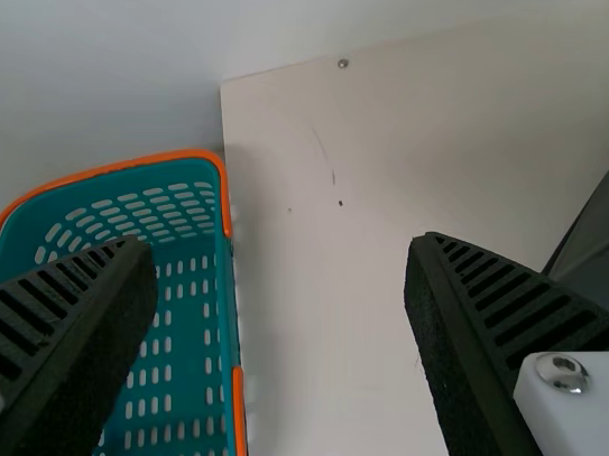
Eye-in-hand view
**Question:** Is the teal basket at pixel 194,281 more remote from the camera than the surface at 29,366?
**Answer:** Yep.

**Question:** Give the 3D distance separating the teal basket at pixel 194,281 and the surface at 541,422. [metres]
**Answer:** 0.557 meters.

**Question:** Camera distance of the surface at 156,145 in metres?
**Answer:** 0.663 meters.

**Question:** So is the surface at 516,441 further from the camera than 0.12 meters, would you say?
**Answer:** Nope.

**Question:** What is the distance between the camera and the surface at 541,422 in metres?
**Answer:** 0.063 meters.

**Question:** Quick one: depth of the surface at 199,119 in metres?
**Answer:** 0.629 meters.

**Question:** Find the depth of the surface at 363,310. [metres]
**Answer:** 0.432 meters.

